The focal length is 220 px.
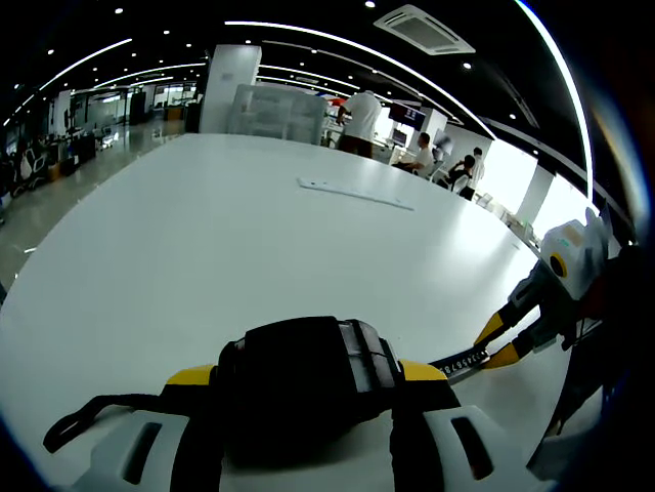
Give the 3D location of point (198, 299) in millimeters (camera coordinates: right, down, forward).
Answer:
(-99, 33, 161)

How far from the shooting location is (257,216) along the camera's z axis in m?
0.279

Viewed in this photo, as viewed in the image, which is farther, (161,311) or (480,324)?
(480,324)

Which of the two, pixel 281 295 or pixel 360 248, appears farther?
pixel 360 248

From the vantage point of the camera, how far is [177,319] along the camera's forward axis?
0.141 meters

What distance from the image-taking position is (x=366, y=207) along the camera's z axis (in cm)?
40.0

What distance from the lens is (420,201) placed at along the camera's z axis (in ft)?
1.864

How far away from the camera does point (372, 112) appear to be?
215.0 centimetres

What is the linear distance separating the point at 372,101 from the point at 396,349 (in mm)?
2845

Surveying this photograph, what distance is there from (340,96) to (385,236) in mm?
6677

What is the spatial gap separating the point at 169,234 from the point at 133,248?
4.8 cm

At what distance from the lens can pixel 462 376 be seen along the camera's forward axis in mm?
155

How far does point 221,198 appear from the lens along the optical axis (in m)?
0.298

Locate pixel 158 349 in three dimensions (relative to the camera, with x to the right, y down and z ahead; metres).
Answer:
(-0.114, 0.064, 0.117)

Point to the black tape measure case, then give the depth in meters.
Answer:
[308,380], 0.061 meters

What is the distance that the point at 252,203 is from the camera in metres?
0.306

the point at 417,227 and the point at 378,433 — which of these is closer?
the point at 378,433

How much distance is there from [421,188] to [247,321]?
815mm
